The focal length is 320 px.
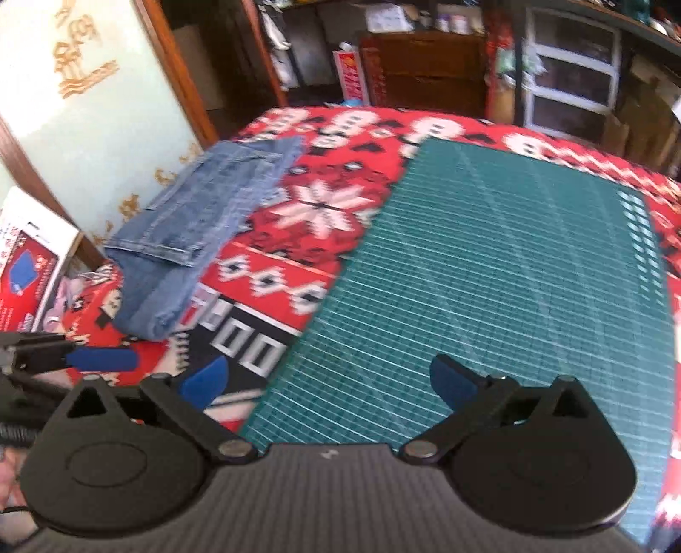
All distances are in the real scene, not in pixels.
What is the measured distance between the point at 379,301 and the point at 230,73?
2495 mm

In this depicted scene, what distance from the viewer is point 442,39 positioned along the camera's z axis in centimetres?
97.4

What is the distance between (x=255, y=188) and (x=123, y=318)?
0.648ft

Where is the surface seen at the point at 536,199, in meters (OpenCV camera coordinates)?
(0.215, -0.083, 0.268)

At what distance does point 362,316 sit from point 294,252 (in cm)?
10.0

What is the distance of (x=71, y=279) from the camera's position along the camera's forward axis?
2.687 ft

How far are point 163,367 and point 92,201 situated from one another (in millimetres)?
1124

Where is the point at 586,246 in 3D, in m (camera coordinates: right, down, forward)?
(0.239, -0.031, 0.220)

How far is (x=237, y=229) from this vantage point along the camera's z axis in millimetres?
319

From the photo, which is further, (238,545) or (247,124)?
(247,124)

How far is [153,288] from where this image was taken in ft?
0.901

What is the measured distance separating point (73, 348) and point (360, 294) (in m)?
0.223

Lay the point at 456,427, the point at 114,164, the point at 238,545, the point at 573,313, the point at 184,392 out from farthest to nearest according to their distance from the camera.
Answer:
1. the point at 114,164
2. the point at 573,313
3. the point at 184,392
4. the point at 456,427
5. the point at 238,545

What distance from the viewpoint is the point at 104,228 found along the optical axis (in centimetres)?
103.9

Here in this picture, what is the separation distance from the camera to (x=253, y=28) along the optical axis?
3.878 feet

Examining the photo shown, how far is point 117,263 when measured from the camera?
33.3cm

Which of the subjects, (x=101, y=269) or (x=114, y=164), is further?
(x=114, y=164)

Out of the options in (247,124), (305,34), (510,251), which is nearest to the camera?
(510,251)

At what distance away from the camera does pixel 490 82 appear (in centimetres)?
97.0

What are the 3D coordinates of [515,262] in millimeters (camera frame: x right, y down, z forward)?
(157, -15, 232)

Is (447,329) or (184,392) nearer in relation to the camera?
(184,392)

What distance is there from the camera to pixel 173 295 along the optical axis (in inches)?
10.22

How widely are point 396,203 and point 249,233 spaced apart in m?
0.158
